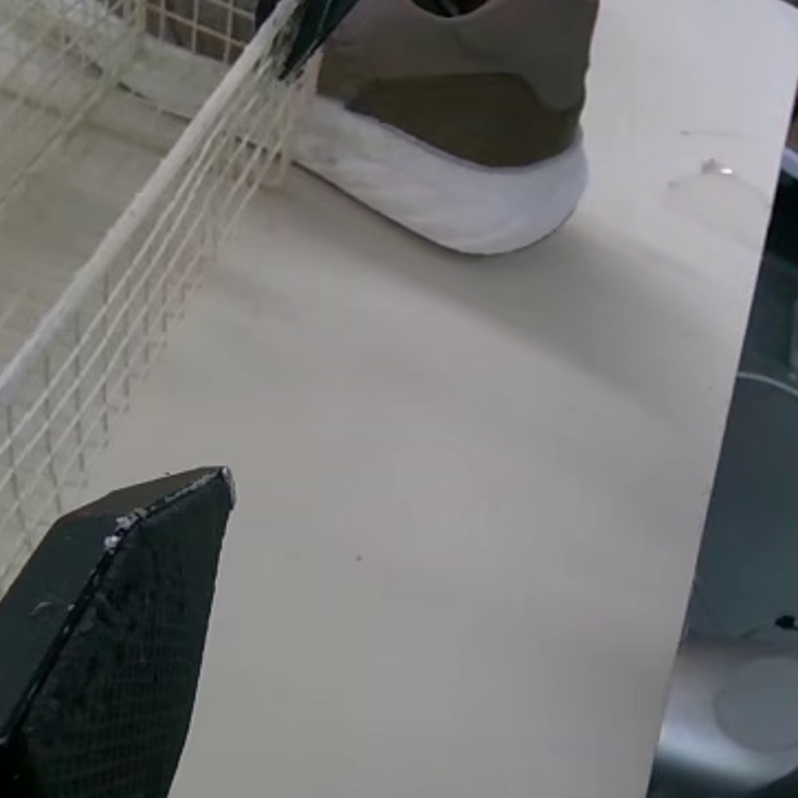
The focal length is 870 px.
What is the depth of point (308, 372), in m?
0.31
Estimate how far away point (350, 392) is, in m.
0.31
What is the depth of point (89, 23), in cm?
32.5
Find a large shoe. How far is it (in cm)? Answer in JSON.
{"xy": [453, 75], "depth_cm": 31.6}
